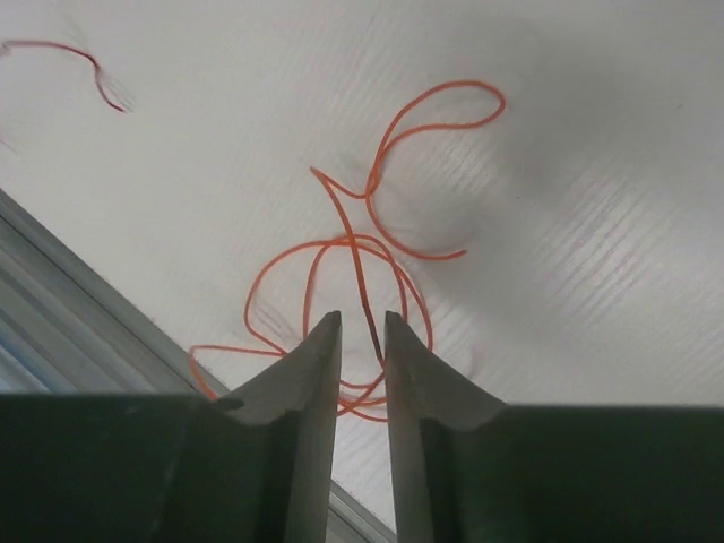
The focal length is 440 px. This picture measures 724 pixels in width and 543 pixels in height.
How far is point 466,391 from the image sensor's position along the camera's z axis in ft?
0.27

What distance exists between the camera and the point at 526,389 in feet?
0.65

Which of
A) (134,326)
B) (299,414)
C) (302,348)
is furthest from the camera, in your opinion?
(134,326)

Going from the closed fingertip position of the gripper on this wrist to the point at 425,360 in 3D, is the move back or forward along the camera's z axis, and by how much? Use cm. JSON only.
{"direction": "back", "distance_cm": 4.8}

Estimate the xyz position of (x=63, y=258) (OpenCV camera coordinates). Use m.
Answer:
(-0.188, -0.012, 0.274)

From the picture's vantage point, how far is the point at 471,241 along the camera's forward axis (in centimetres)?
19.0

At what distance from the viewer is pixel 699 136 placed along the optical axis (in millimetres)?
156

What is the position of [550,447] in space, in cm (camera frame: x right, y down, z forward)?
(1.3, 1.2, 3.1)

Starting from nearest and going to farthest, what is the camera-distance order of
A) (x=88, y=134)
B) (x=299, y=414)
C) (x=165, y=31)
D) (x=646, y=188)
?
(x=299, y=414)
(x=646, y=188)
(x=165, y=31)
(x=88, y=134)

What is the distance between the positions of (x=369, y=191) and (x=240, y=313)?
0.10m

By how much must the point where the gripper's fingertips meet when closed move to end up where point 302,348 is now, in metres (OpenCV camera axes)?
(-0.013, 0.000, -0.042)

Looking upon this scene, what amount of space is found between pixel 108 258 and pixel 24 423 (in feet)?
0.86

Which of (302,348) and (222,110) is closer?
(302,348)

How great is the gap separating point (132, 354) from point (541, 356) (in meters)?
0.23

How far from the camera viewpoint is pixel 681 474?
0.03m

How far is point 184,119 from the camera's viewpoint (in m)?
0.22

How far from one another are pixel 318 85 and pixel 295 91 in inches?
0.45

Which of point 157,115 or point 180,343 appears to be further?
point 180,343

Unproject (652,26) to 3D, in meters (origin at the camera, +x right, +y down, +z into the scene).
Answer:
(0.101, -0.088, 0.154)

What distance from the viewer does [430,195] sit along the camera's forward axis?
191 mm

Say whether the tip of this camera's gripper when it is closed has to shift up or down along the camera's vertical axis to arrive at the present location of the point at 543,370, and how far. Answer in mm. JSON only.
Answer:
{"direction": "down", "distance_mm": 23}

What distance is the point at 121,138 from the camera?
0.778 feet

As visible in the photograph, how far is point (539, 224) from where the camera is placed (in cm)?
18.0

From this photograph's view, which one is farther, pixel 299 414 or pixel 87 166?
pixel 87 166

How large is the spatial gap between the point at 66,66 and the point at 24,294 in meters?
0.15

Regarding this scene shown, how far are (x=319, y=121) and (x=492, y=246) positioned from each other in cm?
9.5

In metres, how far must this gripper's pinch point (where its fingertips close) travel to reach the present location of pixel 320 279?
0.07
